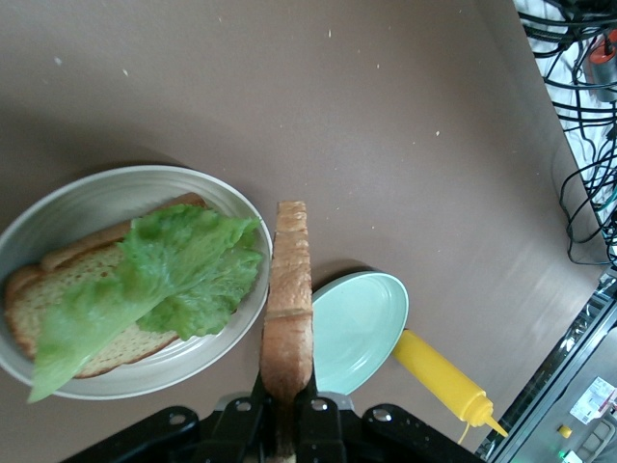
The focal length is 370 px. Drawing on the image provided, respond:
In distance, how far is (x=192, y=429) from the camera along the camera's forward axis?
109 millimetres

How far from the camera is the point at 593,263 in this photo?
0.99 metres

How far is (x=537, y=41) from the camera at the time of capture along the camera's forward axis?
1.416 ft

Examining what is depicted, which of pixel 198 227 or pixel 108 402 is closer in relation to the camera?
pixel 198 227

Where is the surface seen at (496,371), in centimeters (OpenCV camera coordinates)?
(47.6, 35.0, 95.3)

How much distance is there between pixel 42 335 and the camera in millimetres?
197

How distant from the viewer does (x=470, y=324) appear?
0.71 m

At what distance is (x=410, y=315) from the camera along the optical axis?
1.868 feet

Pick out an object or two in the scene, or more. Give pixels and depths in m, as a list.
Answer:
- beige plate [116, 188]: 0.249 m

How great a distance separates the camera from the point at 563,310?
1.04 m

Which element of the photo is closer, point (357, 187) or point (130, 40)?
point (130, 40)

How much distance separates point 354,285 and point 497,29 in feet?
1.06

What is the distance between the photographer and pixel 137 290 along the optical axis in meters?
0.23

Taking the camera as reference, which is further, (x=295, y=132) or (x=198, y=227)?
(x=295, y=132)

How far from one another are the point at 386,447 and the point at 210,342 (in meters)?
0.29

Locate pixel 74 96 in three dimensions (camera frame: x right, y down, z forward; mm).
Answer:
(-144, -84, 225)

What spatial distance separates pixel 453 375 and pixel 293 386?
0.45 meters

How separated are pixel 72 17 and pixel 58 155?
80mm
